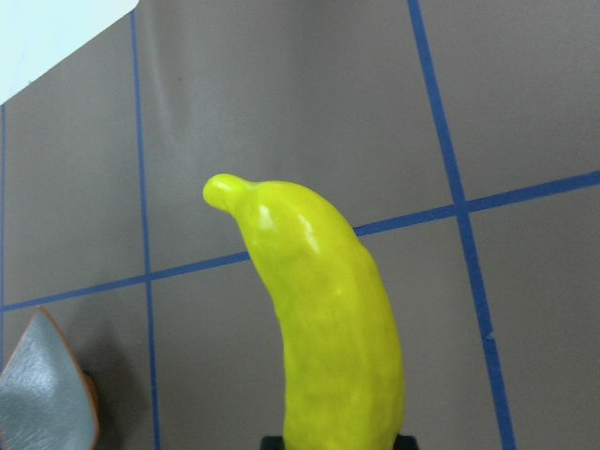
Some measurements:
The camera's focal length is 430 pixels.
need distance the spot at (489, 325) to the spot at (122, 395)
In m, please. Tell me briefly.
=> Roughly 0.488 m.
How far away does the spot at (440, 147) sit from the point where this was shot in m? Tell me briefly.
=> Estimated at 0.385 m.
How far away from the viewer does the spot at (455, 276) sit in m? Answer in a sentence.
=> I'd estimate 0.365 m.
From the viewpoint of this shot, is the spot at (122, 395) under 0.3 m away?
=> No
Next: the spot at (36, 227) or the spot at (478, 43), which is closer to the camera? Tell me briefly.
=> The spot at (478, 43), by the look of it.
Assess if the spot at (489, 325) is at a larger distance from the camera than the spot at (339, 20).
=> No
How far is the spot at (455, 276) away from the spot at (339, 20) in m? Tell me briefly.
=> Straight line: 0.293 m.
